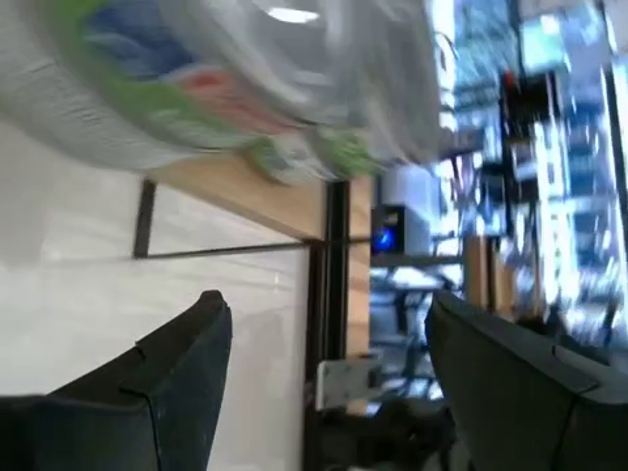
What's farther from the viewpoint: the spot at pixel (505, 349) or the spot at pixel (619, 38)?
the spot at pixel (619, 38)
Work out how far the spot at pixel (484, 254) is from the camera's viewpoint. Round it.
171 cm
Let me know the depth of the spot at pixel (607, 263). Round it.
309 cm
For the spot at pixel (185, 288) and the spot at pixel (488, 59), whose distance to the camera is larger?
the spot at pixel (488, 59)
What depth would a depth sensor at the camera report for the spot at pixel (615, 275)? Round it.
306 cm
